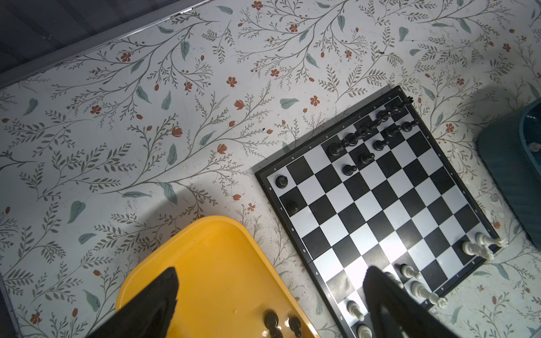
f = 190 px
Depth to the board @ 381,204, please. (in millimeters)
Roughly 288 mm.
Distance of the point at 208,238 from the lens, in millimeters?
I'd say 276 mm.
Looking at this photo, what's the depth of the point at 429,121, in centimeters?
It's 33 cm away.
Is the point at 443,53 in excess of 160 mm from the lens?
yes
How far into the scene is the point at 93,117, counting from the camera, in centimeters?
Around 29 cm.
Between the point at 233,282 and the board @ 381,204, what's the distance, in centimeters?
That's roughly 24 cm.
